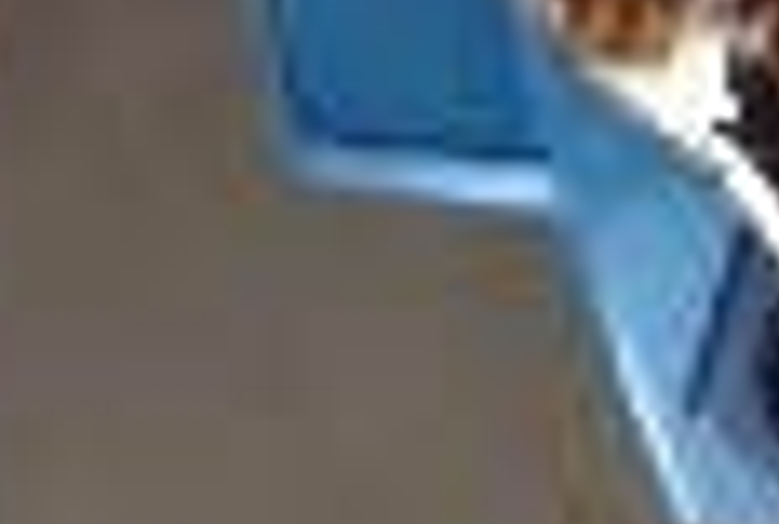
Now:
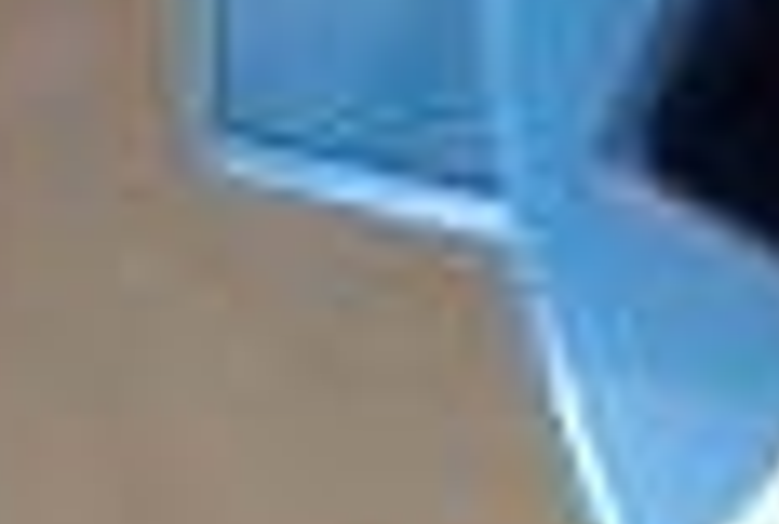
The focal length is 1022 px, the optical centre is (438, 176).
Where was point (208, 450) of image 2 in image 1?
[389, 424]
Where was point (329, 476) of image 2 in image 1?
[517, 439]
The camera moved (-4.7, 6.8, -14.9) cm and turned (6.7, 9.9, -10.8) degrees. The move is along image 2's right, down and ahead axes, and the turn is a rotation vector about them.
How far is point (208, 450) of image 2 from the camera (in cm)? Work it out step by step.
Match in image 1: (389, 424)
Lens distortion: too large to triangulate
Estimated depth ≈ 158.3 cm
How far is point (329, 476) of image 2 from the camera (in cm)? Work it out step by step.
Match in image 1: (517, 439)
Lens distortion: too large to triangulate
Estimated depth ≈ 144.7 cm
